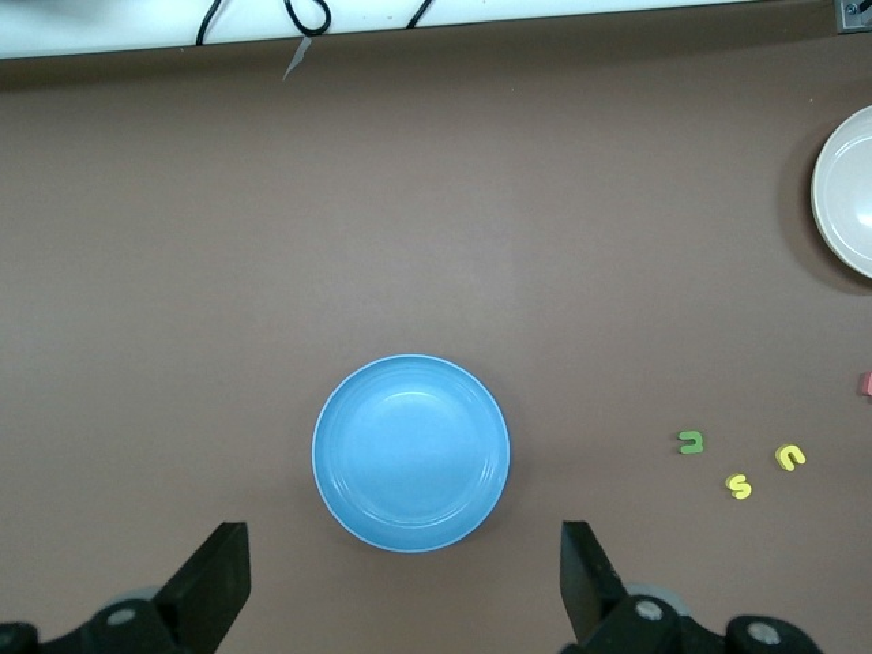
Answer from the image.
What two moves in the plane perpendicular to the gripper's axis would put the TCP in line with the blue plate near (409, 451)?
left: 2.3 cm, down: 9.4 cm
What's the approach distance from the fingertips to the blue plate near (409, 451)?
37.7 cm
